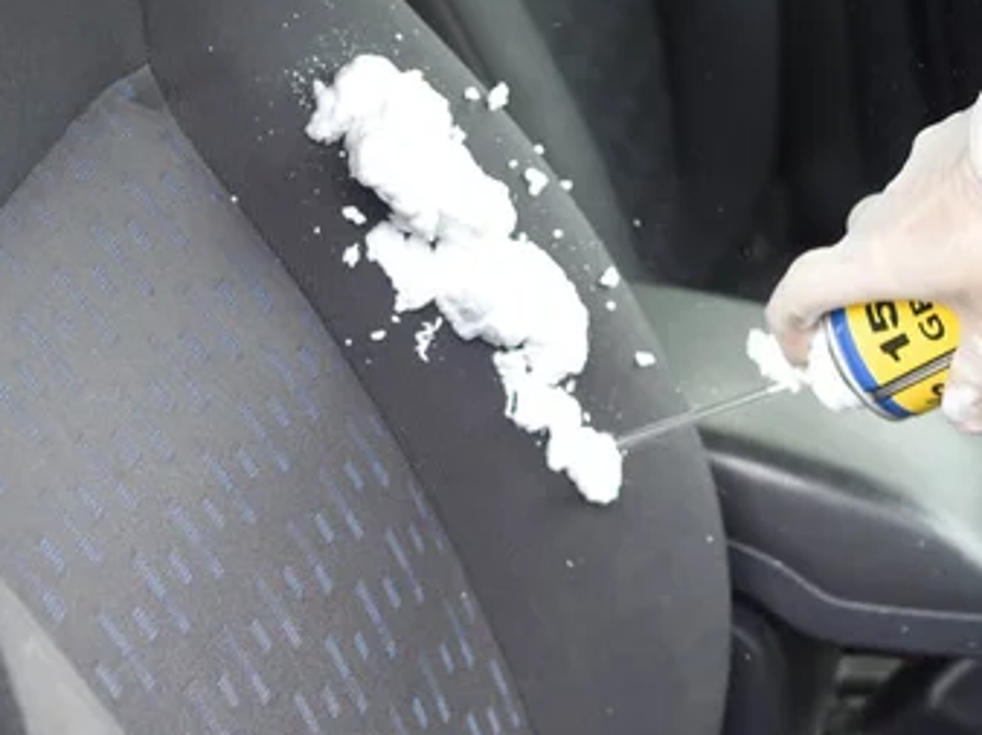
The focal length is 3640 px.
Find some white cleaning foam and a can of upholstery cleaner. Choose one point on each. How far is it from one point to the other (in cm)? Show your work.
White cleaning foam: pixel (466, 260), depth ≈ 155.9 cm
Can of upholstery cleaner: pixel (893, 355), depth ≈ 151.5 cm
Offset across the image ≈ 18.2 cm
Depth offset = 155.9 − 151.5 = 4.4 cm
Distance = √(offset across the image² + depth offset²) = √(18.2² + 4.4²) = 18.7 cm
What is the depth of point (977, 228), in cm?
144.3
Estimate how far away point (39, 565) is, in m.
1.361
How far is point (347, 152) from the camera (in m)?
1.533
